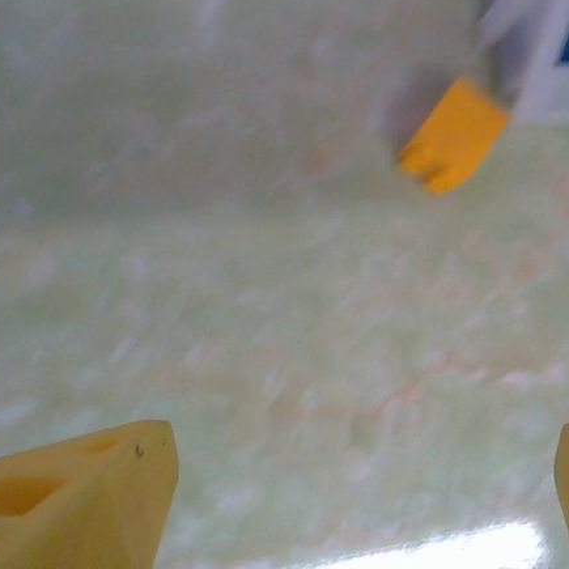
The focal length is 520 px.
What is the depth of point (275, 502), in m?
0.229
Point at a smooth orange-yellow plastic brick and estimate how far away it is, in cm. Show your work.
Pixel: (448, 149)
Endpoints: (423, 181), (487, 97)
Size in pixels = sqrt((487 - 423)^2 + (181 - 97)^2) = 106 px
True size ≈ 4.9 cm
Depth = focal length * true size / size in pixels = 520 * 4.9 / 106 = 24.0 cm
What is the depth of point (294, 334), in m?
0.240
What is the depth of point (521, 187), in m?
0.275
